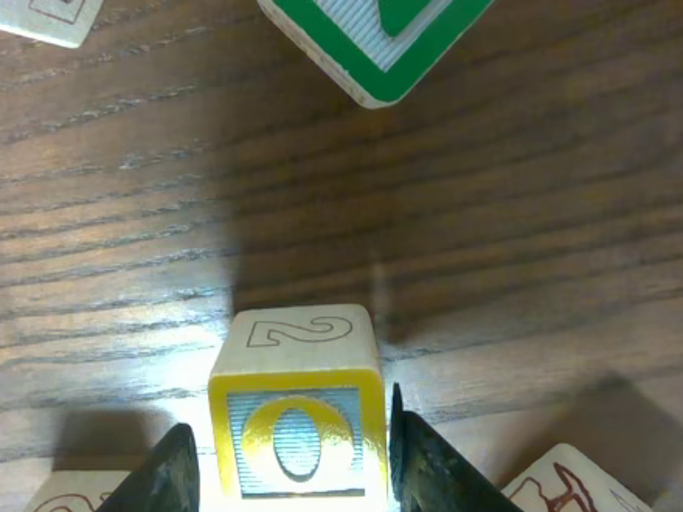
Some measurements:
To be in line with the cube located at 297,390, the fingertips should slide 0.1 in to the right.
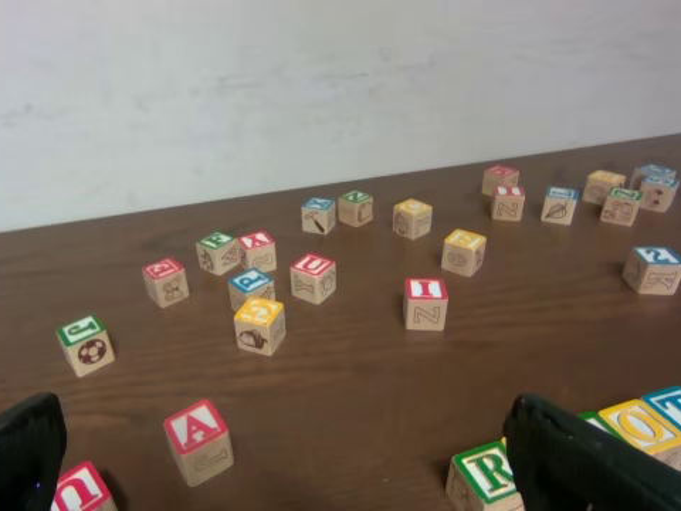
To be in line with the block located at 197,432, the fingertips should slide 1.9 in to the left.
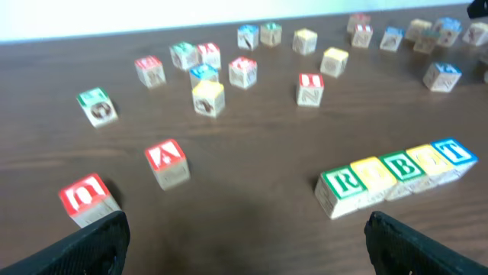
To be in line with the yellow cube located at 377,178, the fingertips should slide 4.4 in to the right.
